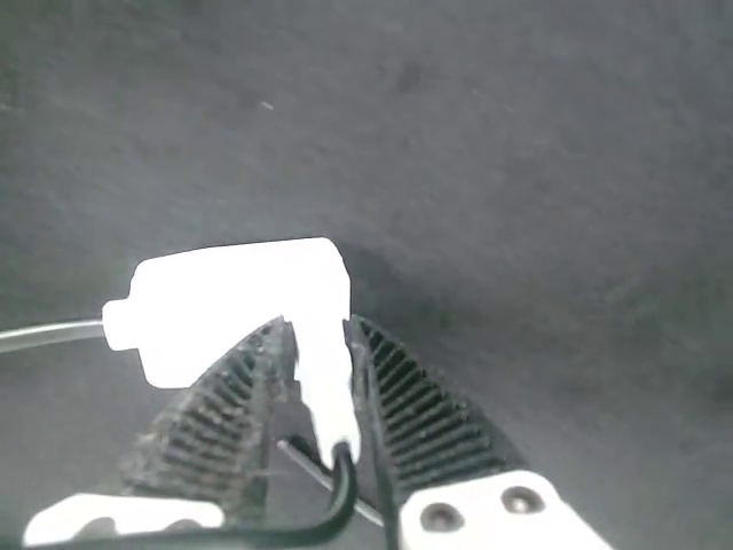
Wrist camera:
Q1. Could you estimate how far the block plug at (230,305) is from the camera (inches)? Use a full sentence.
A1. From where the picture was taken, the block plug at (230,305) is about 5.1 in away.

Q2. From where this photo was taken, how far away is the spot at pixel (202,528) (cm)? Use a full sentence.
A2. The distance from the camera to the spot at pixel (202,528) is 6.9 cm.

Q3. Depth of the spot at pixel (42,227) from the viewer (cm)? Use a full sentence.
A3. Seen from the camera, the spot at pixel (42,227) lies at a depth of 12.0 cm.

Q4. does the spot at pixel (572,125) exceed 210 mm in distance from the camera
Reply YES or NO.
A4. NO

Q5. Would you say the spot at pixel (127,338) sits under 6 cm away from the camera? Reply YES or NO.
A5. NO

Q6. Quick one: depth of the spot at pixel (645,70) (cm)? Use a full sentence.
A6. From the lens, the spot at pixel (645,70) is about 9.7 cm away.

